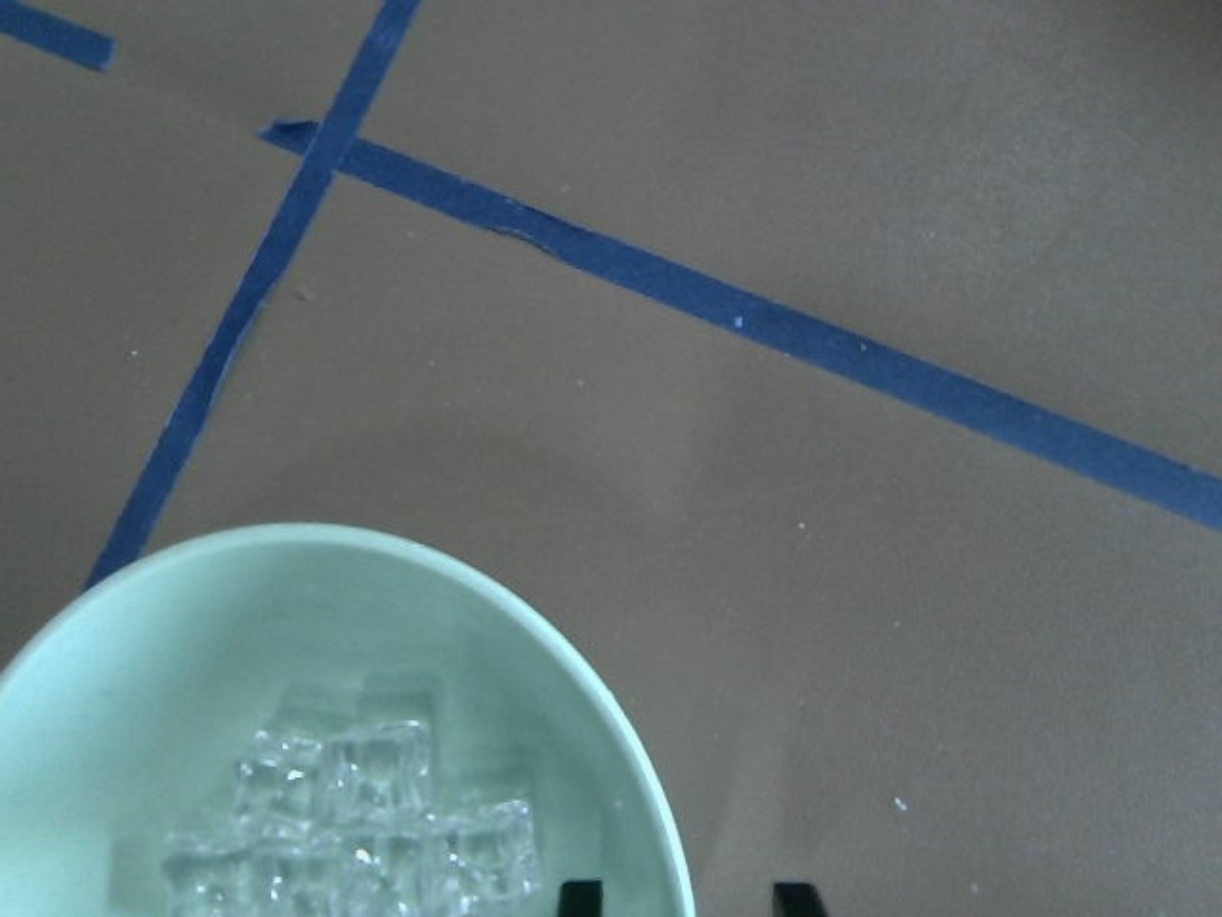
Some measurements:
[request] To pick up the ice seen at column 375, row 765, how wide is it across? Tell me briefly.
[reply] The real-world width of the ice seen at column 375, row 765 is close to 2 centimeters.
